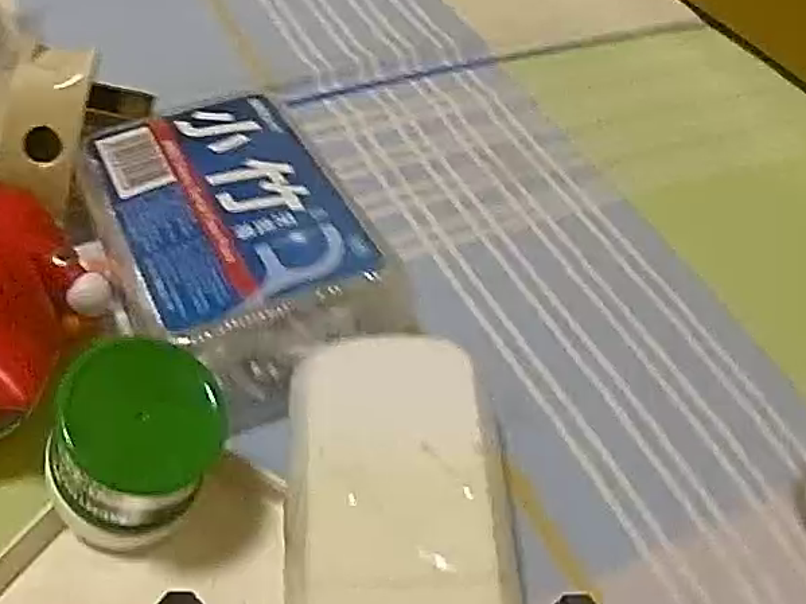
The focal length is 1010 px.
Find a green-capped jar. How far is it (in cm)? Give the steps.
Location: (137, 444)
Opposite edges: (54, 393), (200, 486)
Span in the image = sqrt((200 - 54)**2 + (486 - 393)**2) = 173 px
True span ~ 3.0 cm
Depth = focal length * true span / span in the image = 1010 * 3.0 / 173 = 17.5 cm
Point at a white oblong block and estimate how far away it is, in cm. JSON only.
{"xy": [404, 592], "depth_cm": 15.3}
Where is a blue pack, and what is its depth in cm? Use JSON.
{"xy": [236, 229], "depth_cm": 21.3}
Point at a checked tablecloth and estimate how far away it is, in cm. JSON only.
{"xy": [545, 162], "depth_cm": 28.2}
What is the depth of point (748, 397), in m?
0.225
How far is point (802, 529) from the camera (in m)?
0.201
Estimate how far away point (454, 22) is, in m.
0.332
